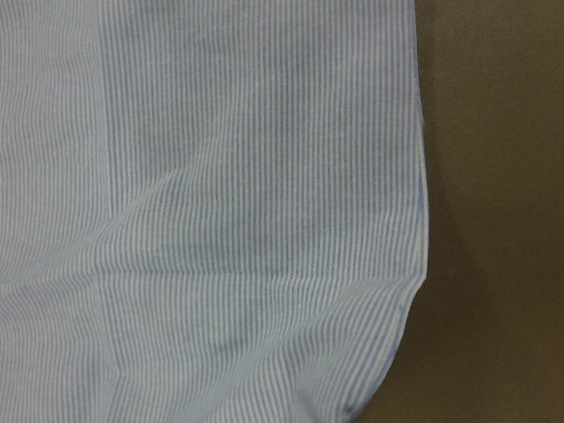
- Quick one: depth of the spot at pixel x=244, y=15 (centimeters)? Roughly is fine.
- It's about 22 centimeters away.
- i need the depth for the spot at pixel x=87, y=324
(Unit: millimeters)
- Around 230 millimeters.
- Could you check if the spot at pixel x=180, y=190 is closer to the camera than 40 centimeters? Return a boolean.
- True
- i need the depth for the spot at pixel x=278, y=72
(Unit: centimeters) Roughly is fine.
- Somewhere near 21 centimeters.
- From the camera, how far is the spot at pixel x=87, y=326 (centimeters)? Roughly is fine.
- Close to 23 centimeters.
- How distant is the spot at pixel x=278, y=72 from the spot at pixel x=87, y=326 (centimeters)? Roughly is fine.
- Looks like 16 centimeters.
